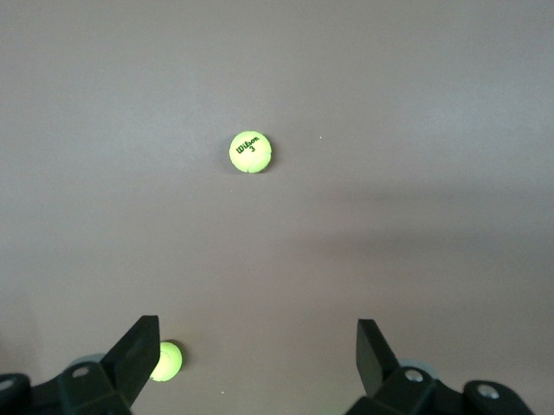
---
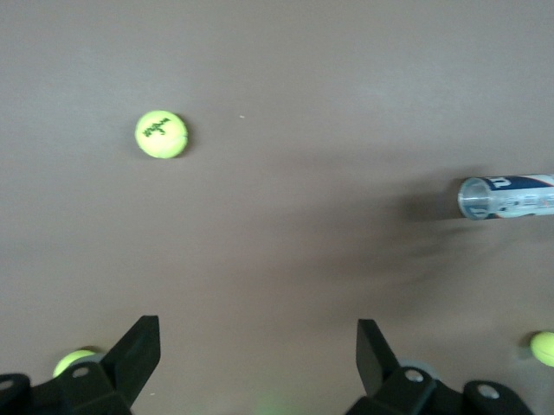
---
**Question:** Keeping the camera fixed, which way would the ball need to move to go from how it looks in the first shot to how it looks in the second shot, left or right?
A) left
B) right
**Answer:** A

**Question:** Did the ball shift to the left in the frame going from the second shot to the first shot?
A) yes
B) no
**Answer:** B

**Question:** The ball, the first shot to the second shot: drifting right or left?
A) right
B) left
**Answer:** B

